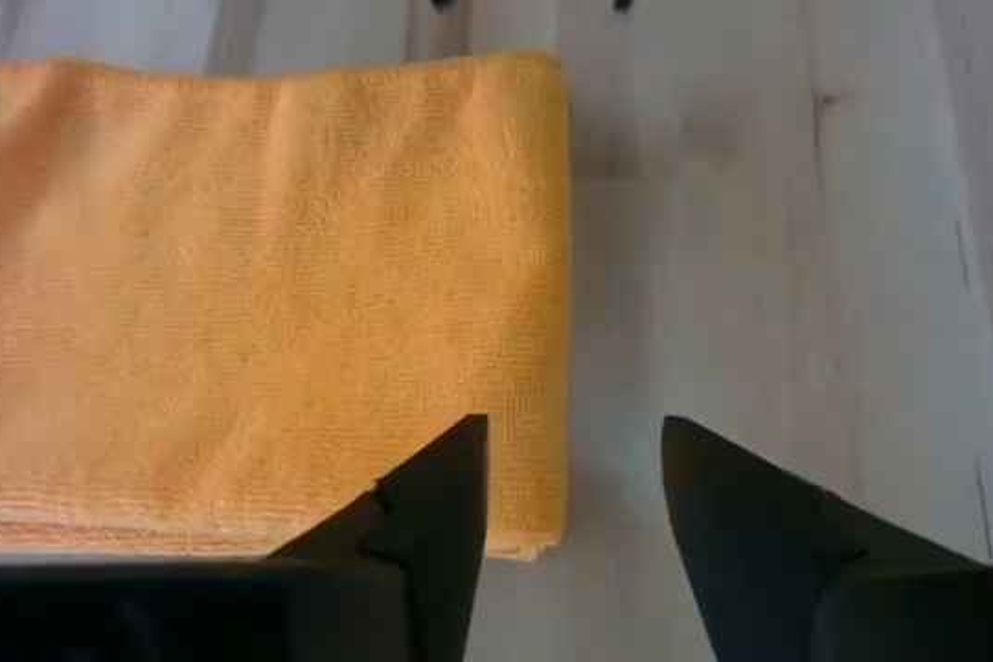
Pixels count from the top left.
Q1. From the camera, how far is the yellow towel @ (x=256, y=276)? Reply in plain English.
A1. Around 18.8 centimeters.

Q2. I need to point straight at the yellow towel. How much left/right, how much up/down? Reply in plain English.
A2. You'd go 9.5 centimeters left and 0.9 centimeters up.

